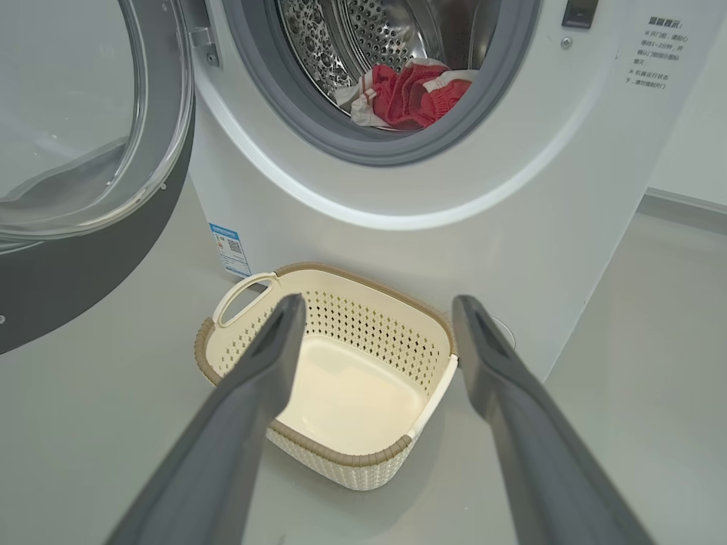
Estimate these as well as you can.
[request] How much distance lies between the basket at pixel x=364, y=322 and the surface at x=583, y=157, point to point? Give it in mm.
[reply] Approx. 334 mm
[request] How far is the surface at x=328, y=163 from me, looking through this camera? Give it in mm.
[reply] Approx. 453 mm
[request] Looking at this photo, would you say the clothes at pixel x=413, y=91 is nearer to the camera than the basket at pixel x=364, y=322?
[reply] Yes
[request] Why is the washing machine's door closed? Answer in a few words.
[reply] It isn't; the door is open.
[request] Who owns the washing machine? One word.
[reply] Unknown
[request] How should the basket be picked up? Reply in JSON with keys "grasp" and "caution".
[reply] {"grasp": "hold it by a handle or the rim", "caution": "keep it level and avoid hitting the washing machine"}
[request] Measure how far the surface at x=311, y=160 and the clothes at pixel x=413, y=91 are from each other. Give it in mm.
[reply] Approx. 144 mm
